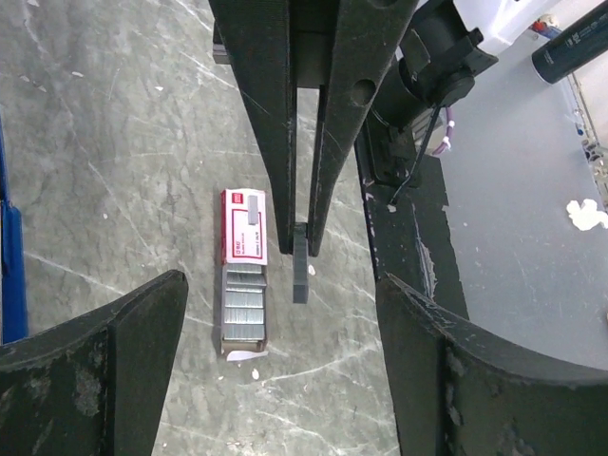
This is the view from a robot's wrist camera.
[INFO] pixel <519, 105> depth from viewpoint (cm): 67.3
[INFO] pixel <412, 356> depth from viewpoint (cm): 10.1
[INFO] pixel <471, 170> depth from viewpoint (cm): 55.0
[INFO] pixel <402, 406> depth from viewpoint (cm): 11.0
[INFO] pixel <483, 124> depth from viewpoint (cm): 60.1
